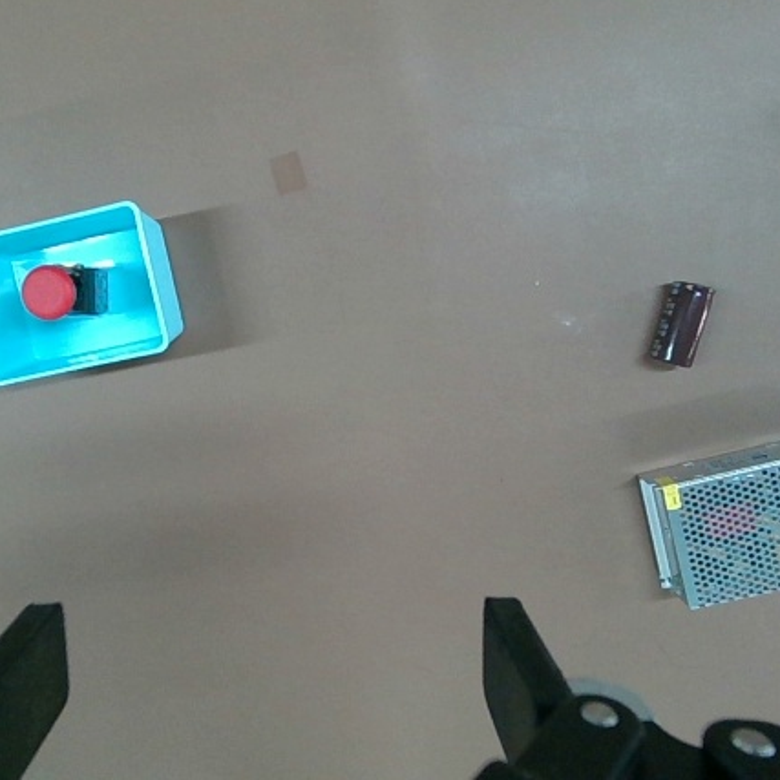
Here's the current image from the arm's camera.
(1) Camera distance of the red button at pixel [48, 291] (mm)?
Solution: about 494 millimeters
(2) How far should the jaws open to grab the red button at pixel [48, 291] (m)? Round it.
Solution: about 0.04 meters
